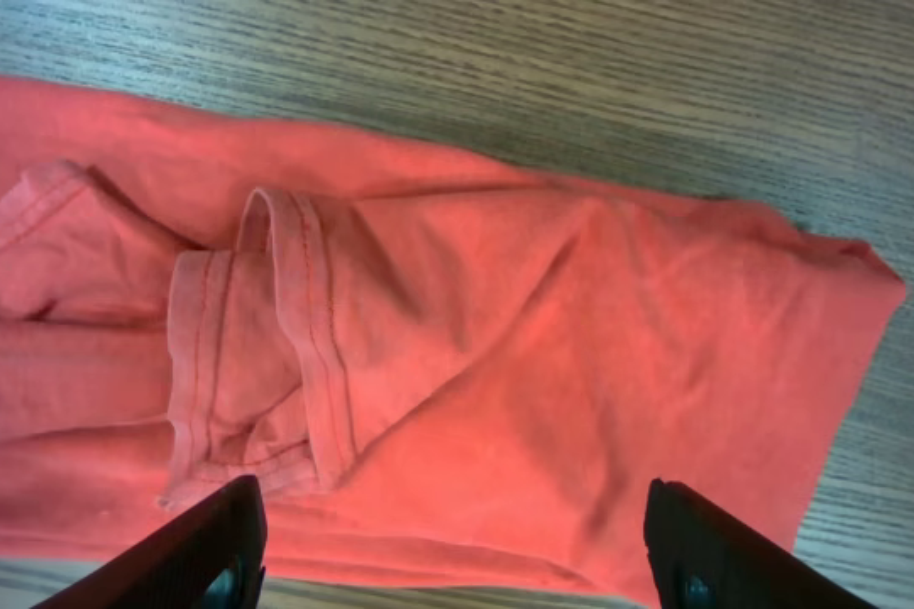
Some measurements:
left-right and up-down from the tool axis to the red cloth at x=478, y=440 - 0.3 cm right, then 5.5 cm down
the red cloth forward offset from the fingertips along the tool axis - 8.6 cm
